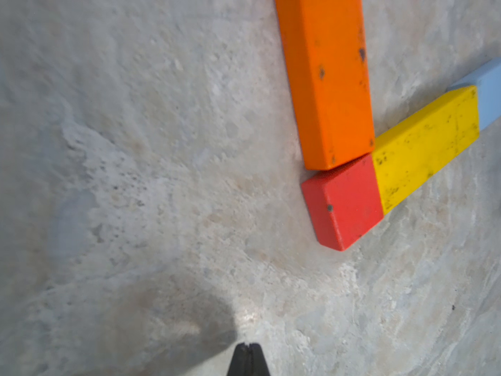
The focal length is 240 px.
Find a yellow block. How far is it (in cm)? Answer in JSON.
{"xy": [426, 147], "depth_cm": 12.0}
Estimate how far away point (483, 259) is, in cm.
20.5
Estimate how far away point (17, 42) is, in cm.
6.1
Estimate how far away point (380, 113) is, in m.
0.123
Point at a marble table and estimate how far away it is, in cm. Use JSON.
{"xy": [96, 184], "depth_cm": 7.3}
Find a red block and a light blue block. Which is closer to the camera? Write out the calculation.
Red block: at (342, 201), depth ≈ 9.9 cm
Light blue block: at (500, 88), depth ≈ 14.5 cm
Comparison: 9.9 < 14.5
Answer: red block
